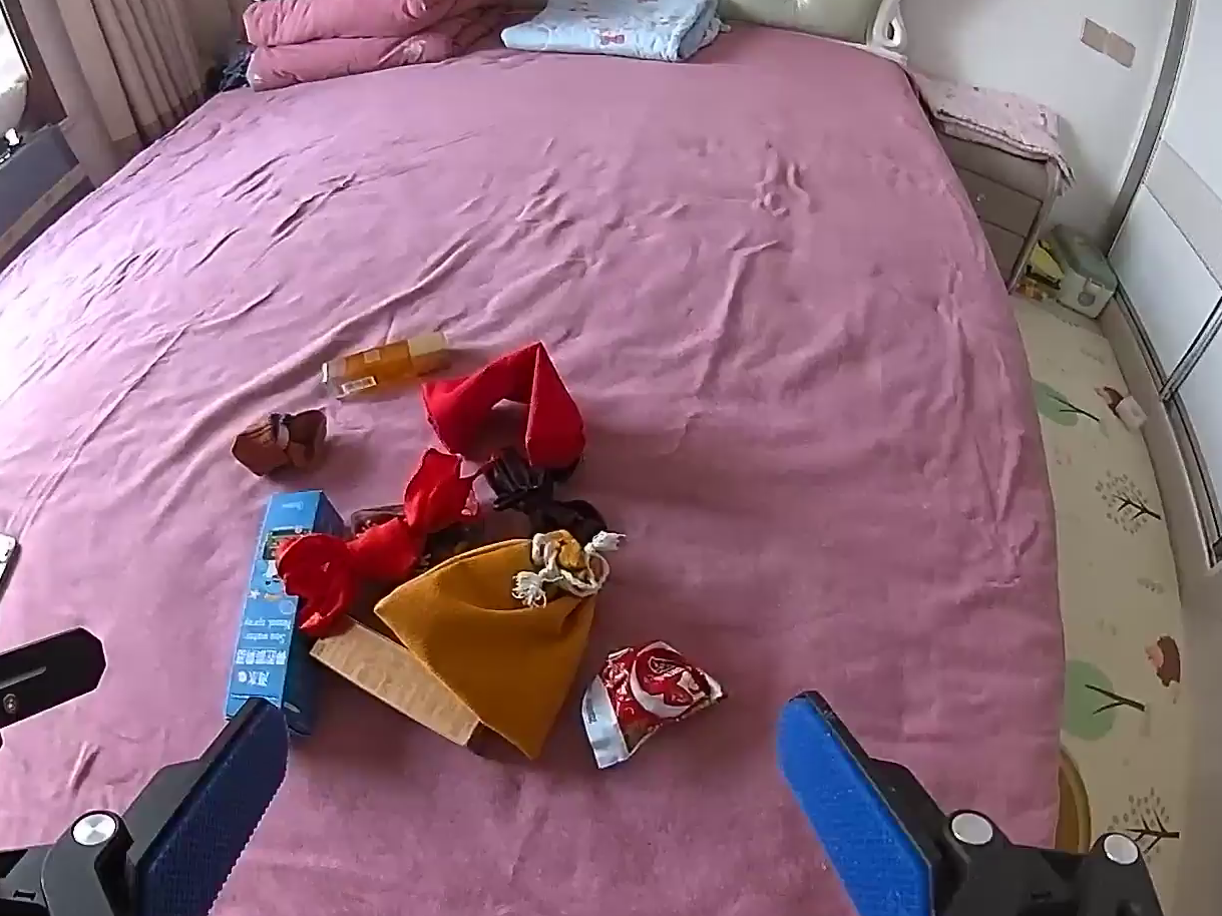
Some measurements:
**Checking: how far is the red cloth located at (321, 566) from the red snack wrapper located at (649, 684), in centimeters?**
Approx. 22.3 cm

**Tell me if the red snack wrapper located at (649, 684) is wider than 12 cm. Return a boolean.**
False

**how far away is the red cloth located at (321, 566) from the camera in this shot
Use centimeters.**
Approx. 39.3 cm

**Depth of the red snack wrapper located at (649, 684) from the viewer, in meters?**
Approx. 0.354 m

